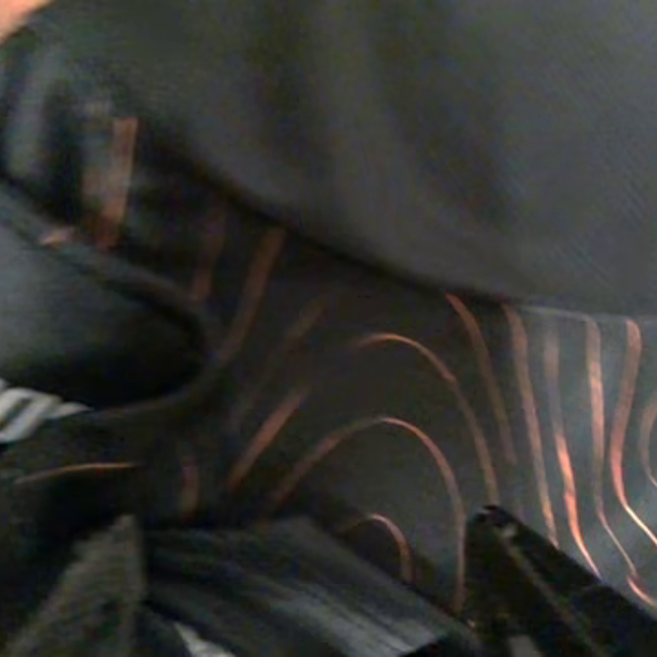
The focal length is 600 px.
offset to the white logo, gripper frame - left by 1.6 in, up by 1.0 in, back by 0.1 in
